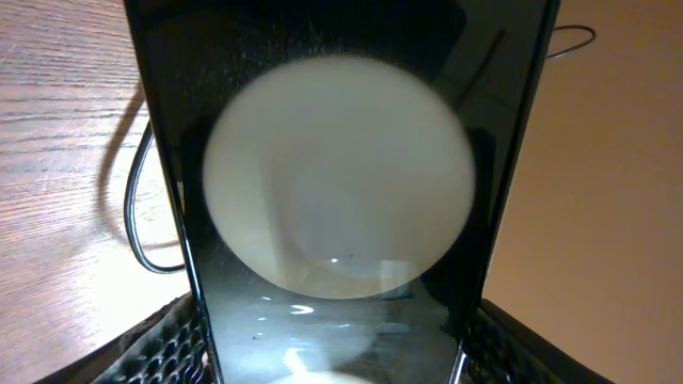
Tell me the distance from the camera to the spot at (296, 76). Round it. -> 7 centimeters
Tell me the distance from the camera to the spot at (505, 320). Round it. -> 8 centimeters
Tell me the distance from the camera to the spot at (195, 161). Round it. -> 7 centimeters
